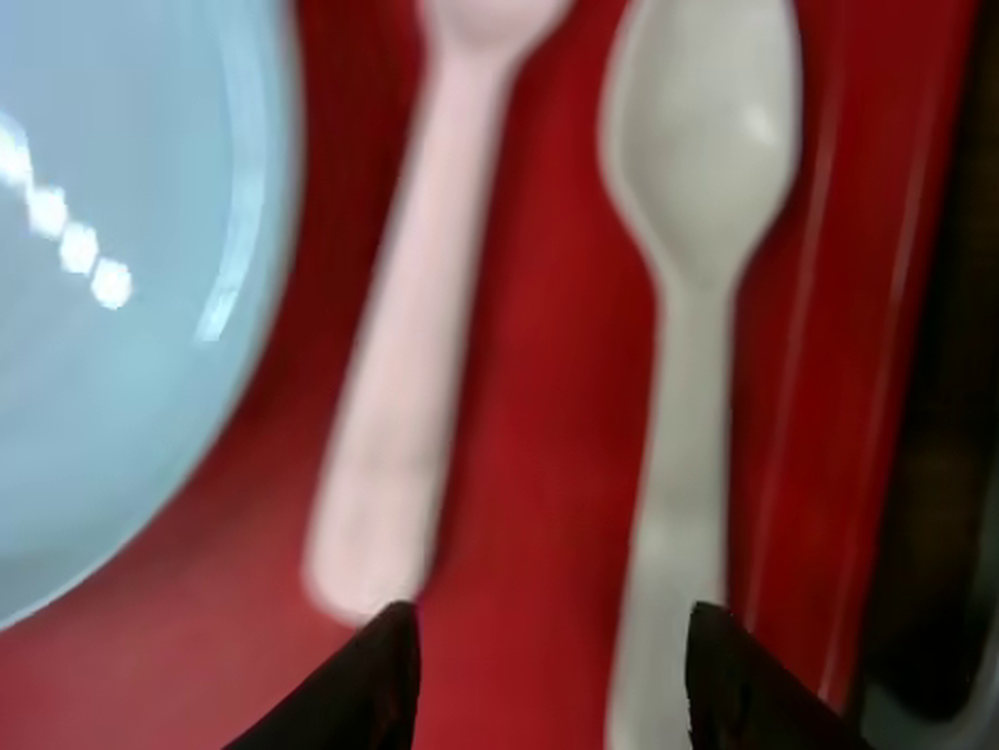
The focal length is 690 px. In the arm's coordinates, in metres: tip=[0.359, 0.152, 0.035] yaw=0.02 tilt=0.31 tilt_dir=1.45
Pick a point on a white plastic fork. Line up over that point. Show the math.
White plastic fork: pixel (401, 365)
Where the gripper would land: (544, 528)
Error right in the picture ≈ -0.026 m
Error up in the picture ≈ 0.034 m
Picture right, in the arm's axes = (cos(yaw), sin(yaw)) = (cos(0.02), sin(0.02)) = (1.000, 0.020)
Picture up, in the arm's axes = (-sin(yaw), cos(yaw)) = (-0.020, 1.000)
Move = error right × picture right + error up × picture up = -0.026 × (1.000, 0.020) + 0.034 × (-0.020, 1.000) = (-0.027, 0.033) m
Goal = tip + move = (0.359, 0.152) + (-0.027, 0.033) = (0.332, 0.185) m
Length of the move = √((-0.027)² + 0.033²) = 0.043 m
Lined up before the move (within 0.02 m)? 0.043 ≥ 0.02, so no
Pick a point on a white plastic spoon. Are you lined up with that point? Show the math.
White plastic spoon: pixel (699, 192)
Where the gripper would land: (544, 528)
Error right in the picture ≈ 0.027 m
Error up in the picture ≈ 0.064 m
Picture right, in the arm's axes = (cos(yaw), sin(yaw)) = (cos(0.02), sin(0.02)) = (1.000, 0.020)
Picture up, in the arm's axes = (-sin(yaw), cos(yaw)) = (-0.020, 1.000)
Move = error right × picture right + error up × picture up = 0.027 × (1.000, 0.020) + 0.064 × (-0.020, 1.000) = (0.026, 0.065) m
Goal = tip + move = (0.359, 0.152) + (0.026, 0.065) = (0.385, 0.217) m
Length of the move = √(0.026² + 0.065²) = 0.070 m
Lined up (within 0.02 m)? 0.070 ≥ 0.02, so no
